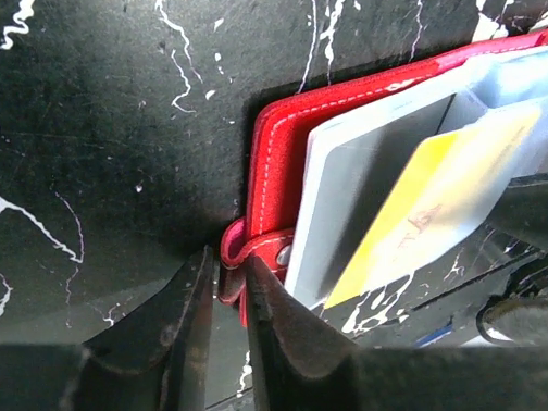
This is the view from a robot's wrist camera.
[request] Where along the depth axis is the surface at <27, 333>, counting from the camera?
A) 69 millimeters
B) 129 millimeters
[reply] B
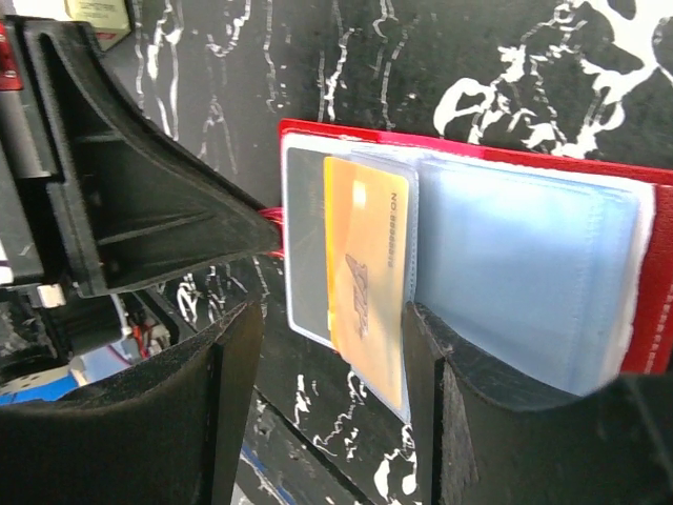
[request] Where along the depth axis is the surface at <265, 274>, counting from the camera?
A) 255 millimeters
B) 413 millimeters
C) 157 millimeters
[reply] A
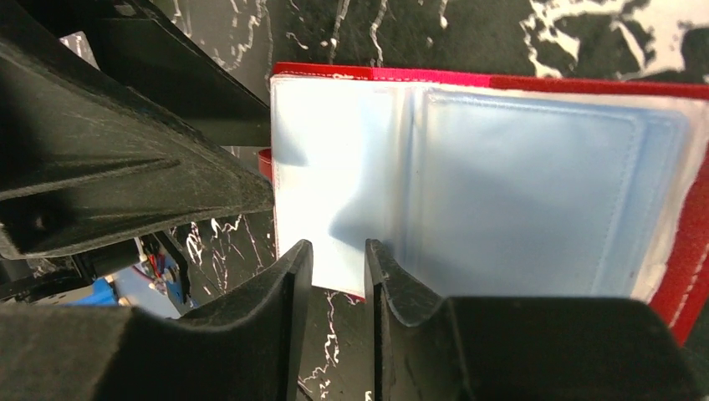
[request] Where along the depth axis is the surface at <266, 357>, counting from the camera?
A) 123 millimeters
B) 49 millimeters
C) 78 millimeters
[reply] C
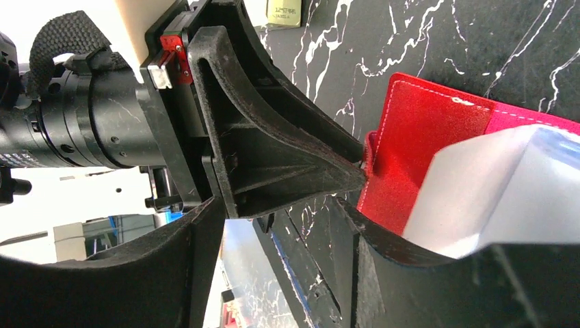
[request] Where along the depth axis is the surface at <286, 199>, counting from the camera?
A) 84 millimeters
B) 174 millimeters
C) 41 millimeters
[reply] B
